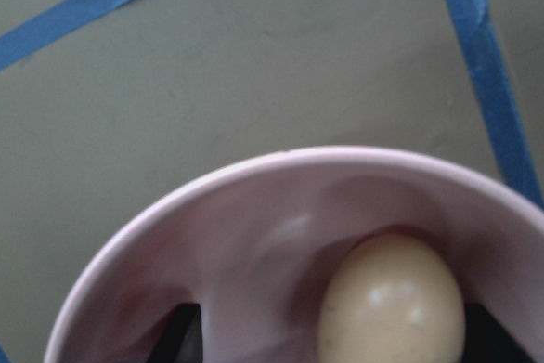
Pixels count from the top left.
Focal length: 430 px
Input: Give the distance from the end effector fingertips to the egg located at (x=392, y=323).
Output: 4.9 centimeters
